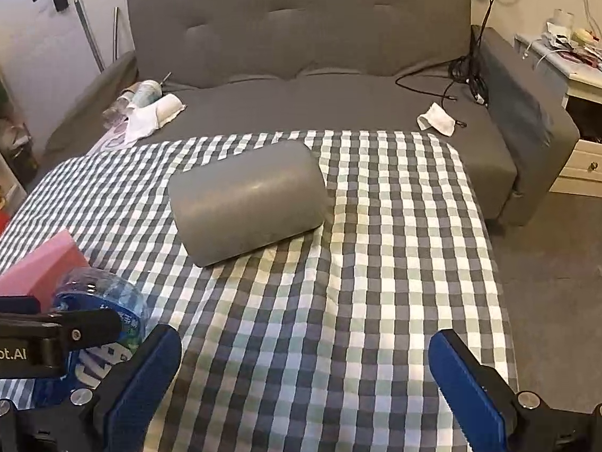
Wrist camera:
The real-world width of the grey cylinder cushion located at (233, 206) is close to 2.6 inches.
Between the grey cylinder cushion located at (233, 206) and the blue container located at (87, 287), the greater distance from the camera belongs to the grey cylinder cushion.
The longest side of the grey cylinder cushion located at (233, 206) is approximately 3.9 inches.
